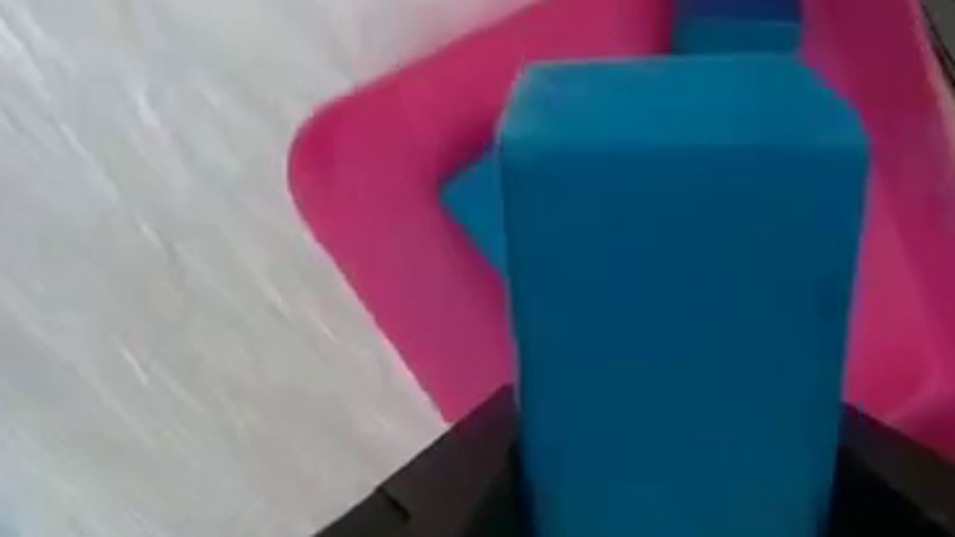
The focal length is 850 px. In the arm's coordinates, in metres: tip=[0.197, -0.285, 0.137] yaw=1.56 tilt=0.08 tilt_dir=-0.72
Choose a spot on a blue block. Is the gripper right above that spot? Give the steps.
Blue block: pixel (677, 350)
Where the gripper would land: (649, 431)
Gap right in the image ≈ 0.001 m
Gap up in the image ≈ 0.024 m
Image right, in the arm's axes = (cos(yaw), sin(yaw)) = (cos(1.56), sin(1.56)) = (0.011, 1.000)
Image up, in the arm's axes = (-sin(yaw), cos(yaw)) = (-1.000, 0.011)
Move = gap right × image right + gap up × image up = 0.001 × (0.011, 1.000) + 0.024 × (-1.000, 0.011) = (-0.024, 0.001) m
Goal = tip + move = (0.197, -0.285) + (-0.024, 0.001) = (0.173, -0.284) m
Length of the move = √((-0.024)² + 0.001²) = 0.024 m
Lined up (within 0.02 m)? 0.024 ≥ 0.02, so no
